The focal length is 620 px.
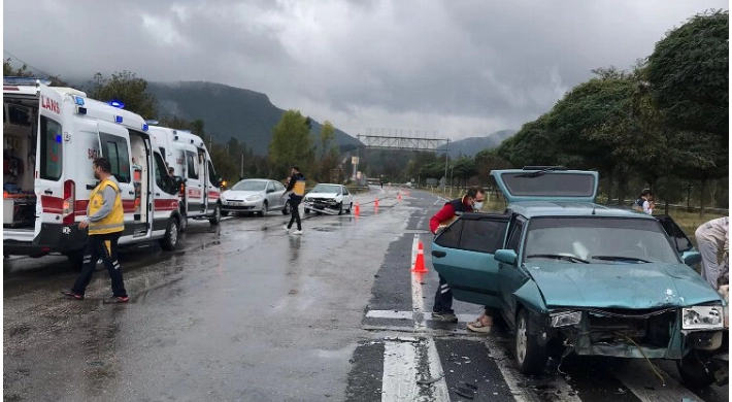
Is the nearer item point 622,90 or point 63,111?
point 63,111

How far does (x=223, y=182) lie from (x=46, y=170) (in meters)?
12.1

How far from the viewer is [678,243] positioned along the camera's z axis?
7.22m

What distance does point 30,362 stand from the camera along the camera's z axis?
526 cm

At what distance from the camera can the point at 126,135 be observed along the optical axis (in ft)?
34.8

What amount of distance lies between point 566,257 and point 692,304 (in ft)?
3.89

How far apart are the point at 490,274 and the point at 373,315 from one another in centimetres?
165

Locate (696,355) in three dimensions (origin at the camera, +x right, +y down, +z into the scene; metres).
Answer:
(2.52, 1.18, 4.73)

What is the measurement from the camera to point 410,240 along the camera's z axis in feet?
54.6

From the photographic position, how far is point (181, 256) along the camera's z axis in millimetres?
12172

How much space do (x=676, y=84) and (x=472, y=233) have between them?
5.94m

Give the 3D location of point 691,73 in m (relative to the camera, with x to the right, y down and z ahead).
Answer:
(5.35, -2.09, 10.19)

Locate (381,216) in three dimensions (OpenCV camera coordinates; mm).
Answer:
(694, 694, 26906)

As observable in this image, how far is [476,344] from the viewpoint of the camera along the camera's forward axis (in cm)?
625

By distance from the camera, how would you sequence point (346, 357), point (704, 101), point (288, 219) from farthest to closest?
point (288, 219) > point (704, 101) > point (346, 357)

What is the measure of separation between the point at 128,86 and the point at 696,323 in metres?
28.2

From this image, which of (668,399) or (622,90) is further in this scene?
(622,90)

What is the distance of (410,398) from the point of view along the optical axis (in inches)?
183

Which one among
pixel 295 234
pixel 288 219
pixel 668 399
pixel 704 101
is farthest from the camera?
pixel 288 219

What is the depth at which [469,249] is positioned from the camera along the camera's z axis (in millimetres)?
6770

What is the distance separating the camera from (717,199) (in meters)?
56.9

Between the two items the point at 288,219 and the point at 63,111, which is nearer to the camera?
the point at 63,111

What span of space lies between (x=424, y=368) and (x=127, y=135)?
7.44 meters
